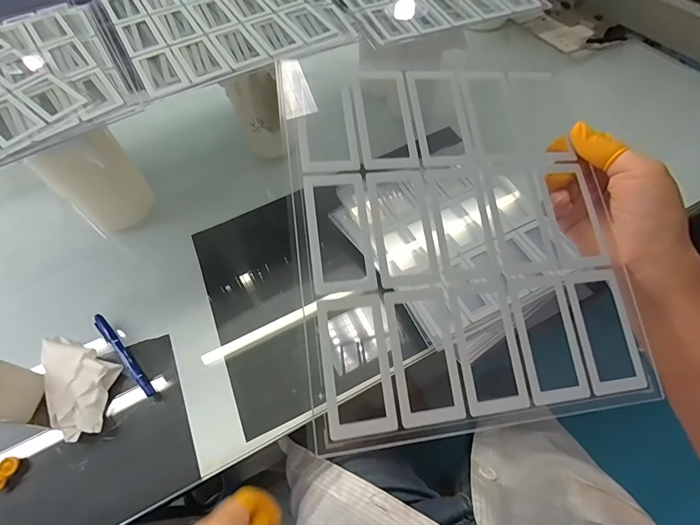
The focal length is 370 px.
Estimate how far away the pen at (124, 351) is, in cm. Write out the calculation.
Opposite edges: (95, 314), (152, 396)
Real size across the line of sight ≈ 12.4 cm
Apparent size = √((152 − 95)² + (396 − 314)²) = 100 px
Depth = focal length × real size / apparent size = 370 × 12.4 / 100 = 45.9 cm
